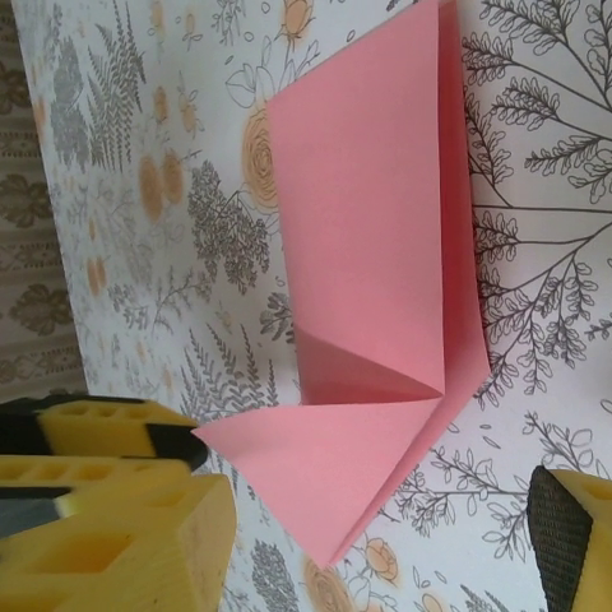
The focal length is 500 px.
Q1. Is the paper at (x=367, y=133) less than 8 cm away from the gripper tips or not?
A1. no

